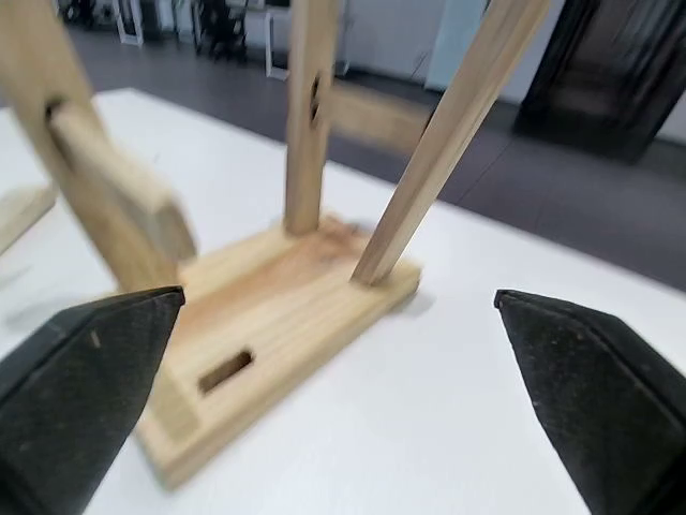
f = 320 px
Query: Estimate depth: the spot at [244, 343]. Give it in millimeters.
Result: 226
Query: How far is the spot at [269, 410] from the spot at [244, 343] (millimeters)?
Result: 47
Query: please estimate depth for the seat board at pixel [278, 311]
Give it in millimeters.
Result: 251
Query: Looking at this photo, what's the depth of the spot at [444, 138] (millimeters)?
Result: 197
